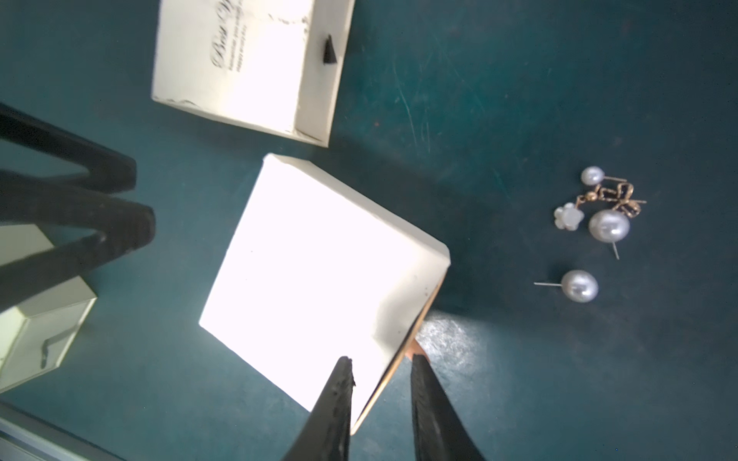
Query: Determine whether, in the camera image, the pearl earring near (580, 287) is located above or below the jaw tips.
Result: Above.
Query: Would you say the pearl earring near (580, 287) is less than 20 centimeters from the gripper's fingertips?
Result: Yes.
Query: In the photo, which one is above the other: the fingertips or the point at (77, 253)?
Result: The point at (77, 253).
